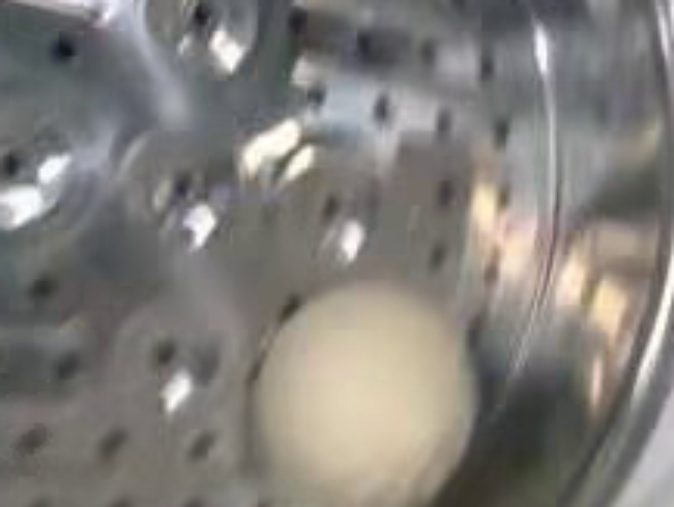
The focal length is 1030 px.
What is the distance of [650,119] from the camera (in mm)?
327

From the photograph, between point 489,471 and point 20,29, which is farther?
point 489,471

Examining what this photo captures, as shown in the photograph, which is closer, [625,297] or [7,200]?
[7,200]

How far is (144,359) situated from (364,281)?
0.08m

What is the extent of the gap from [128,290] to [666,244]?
0.17 meters

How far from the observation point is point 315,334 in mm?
328

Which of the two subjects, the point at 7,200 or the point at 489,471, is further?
the point at 489,471

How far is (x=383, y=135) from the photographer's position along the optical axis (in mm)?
350

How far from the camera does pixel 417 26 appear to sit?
13.94 inches

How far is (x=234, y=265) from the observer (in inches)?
12.86

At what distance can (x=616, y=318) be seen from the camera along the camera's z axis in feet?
1.11

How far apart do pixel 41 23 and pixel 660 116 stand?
7.38 inches

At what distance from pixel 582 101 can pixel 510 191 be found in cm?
3.9

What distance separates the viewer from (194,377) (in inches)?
12.68

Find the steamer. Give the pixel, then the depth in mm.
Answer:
(82, 129), 307 mm

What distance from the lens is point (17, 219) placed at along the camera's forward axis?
299 mm

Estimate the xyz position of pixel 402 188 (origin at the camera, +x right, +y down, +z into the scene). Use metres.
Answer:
(0.022, -0.021, 0.353)

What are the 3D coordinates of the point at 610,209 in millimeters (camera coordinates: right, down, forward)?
(92, -14, 346)
